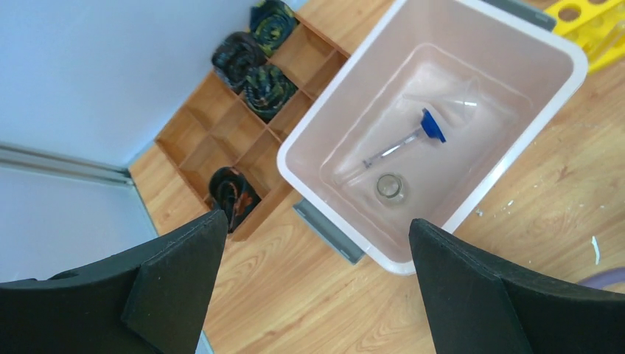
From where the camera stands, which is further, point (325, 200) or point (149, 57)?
point (149, 57)

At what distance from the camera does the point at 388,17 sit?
0.373 m

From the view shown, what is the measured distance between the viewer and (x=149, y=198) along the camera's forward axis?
64.2 cm

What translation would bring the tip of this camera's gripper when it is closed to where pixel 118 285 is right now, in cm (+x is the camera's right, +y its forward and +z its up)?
(-4.4, -7.9, -0.5)

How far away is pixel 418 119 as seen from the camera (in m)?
0.484

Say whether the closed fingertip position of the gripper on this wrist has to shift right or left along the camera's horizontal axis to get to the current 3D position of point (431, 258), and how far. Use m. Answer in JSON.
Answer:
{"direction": "right", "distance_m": 0.043}

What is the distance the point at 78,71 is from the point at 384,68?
457 mm

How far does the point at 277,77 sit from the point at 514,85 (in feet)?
1.110

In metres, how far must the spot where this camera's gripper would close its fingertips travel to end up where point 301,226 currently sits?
0.380

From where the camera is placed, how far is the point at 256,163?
1.858 ft

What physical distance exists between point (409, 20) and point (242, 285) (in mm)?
476

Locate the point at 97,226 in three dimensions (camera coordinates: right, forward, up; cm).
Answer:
(-40.4, 57.7, -8.4)

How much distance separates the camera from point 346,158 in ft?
1.668

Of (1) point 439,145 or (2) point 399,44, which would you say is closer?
(2) point 399,44

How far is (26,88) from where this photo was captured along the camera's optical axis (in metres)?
0.455

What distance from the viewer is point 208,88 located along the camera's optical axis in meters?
0.595

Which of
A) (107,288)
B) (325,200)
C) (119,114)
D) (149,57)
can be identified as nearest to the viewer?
(107,288)

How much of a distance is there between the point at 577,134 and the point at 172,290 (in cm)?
50.9

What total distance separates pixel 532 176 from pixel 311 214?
302mm

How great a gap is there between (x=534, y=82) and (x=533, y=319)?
397mm

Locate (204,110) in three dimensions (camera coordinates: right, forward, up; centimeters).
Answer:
(-21.8, 61.0, 13.4)

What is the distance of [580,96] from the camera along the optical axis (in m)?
0.420

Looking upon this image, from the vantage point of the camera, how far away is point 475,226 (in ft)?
1.435

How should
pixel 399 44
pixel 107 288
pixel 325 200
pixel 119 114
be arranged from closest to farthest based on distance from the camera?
pixel 107 288 → pixel 325 200 → pixel 399 44 → pixel 119 114

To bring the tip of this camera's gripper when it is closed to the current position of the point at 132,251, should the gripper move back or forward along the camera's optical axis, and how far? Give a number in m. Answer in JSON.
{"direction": "back", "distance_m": 0.055}

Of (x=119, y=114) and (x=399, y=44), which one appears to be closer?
(x=399, y=44)

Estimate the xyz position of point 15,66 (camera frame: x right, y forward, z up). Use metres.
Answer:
(-0.411, 0.428, 0.155)
